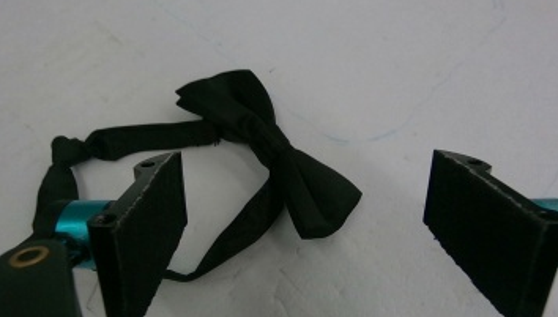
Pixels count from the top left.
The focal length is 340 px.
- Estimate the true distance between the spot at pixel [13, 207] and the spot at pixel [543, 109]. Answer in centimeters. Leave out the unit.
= 28.0
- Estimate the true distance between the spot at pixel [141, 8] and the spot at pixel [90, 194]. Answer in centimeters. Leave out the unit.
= 13.3
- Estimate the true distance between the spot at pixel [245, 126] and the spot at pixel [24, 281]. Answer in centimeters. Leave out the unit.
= 11.6
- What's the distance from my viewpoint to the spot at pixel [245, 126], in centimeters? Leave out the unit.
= 16.0
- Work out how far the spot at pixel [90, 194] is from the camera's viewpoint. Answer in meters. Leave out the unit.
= 0.162
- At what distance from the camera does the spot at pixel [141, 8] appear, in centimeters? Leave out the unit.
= 22.4
